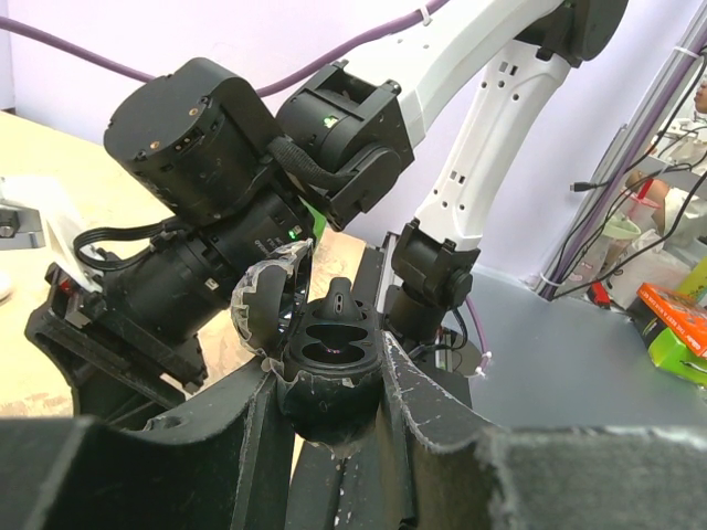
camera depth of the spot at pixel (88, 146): 728 mm
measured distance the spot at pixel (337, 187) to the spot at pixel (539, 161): 565 mm
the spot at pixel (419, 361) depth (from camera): 500 mm
